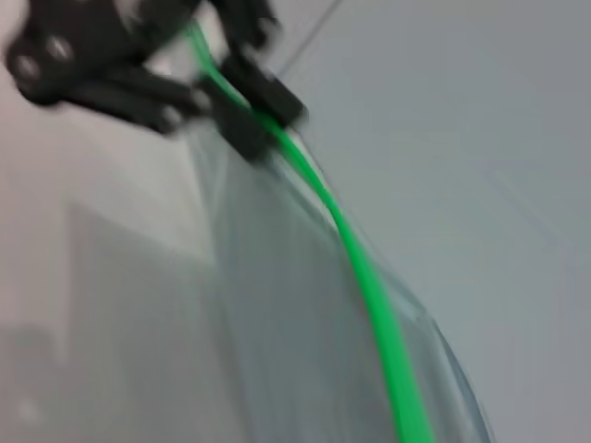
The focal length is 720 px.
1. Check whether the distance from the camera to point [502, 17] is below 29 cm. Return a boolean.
false
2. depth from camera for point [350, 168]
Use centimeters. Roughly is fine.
59 cm
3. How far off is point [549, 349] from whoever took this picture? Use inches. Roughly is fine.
19 in
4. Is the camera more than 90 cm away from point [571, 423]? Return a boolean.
false
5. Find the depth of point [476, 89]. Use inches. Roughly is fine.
20 in
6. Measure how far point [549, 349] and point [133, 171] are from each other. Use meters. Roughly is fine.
0.30 m
